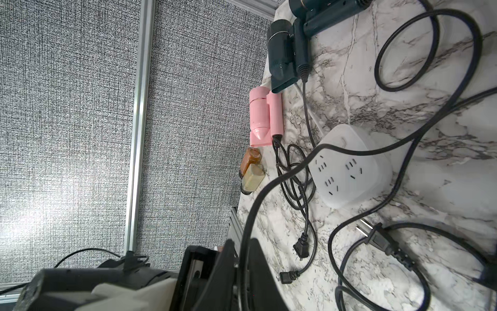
Input: How much distance separates the camera from the plug at (301, 246)? A rough figure will do.
Output: 13in
Input: Test: the pink blow dryer at (266, 108) width greater than 6in?
Output: no
Input: Tell me the actual length of the pink blow dryer at (266, 108). A rough figure will do.
Output: 6in
Input: how far between the pink blow dryer at (266, 108) and the plug at (301, 246)
A rough figure will do.
Output: 13in
Input: Quick one: depth of the white power strip at (351, 178)? A rough figure will do.
Output: 9in
